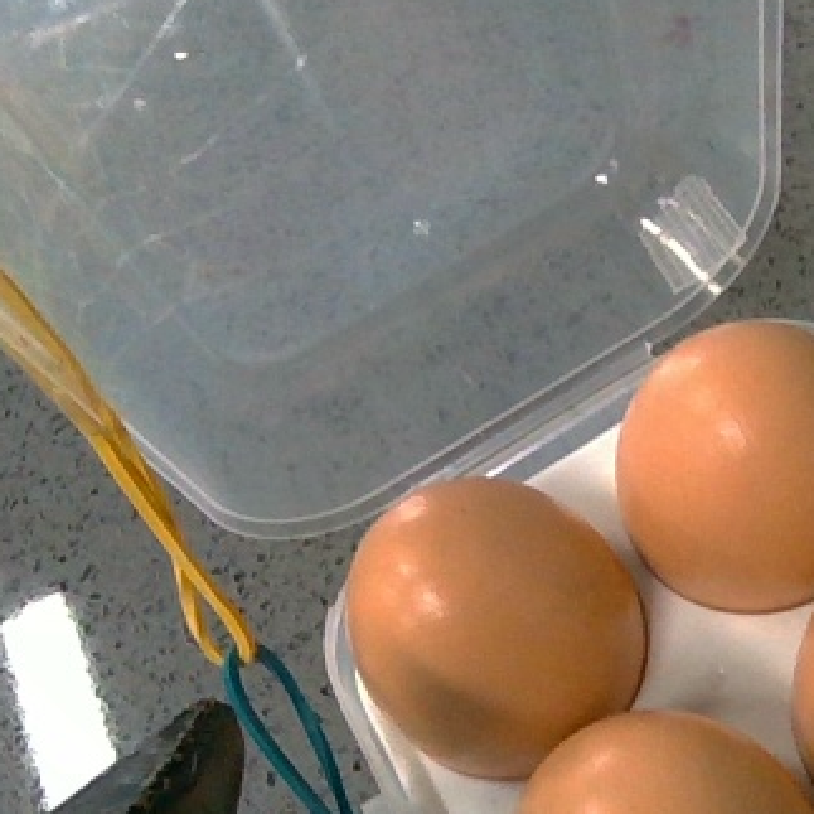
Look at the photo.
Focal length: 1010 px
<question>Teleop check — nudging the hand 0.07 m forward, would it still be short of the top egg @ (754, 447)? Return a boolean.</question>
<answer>False</answer>
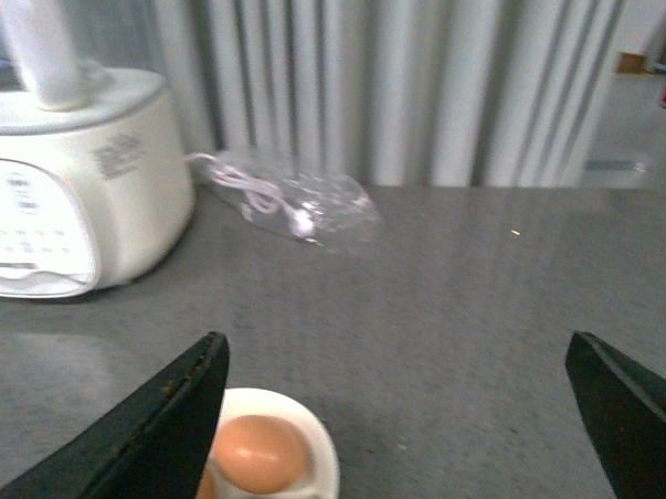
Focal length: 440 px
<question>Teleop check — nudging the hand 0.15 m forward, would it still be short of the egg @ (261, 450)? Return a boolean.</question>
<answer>False</answer>
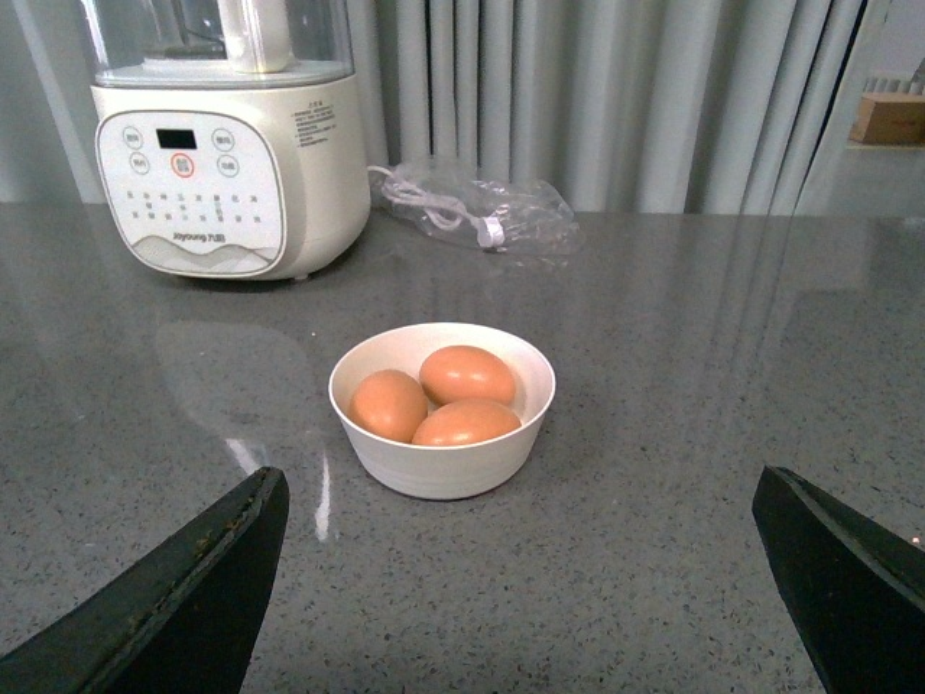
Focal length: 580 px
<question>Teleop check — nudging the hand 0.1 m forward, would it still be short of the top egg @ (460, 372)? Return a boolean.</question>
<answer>True</answer>
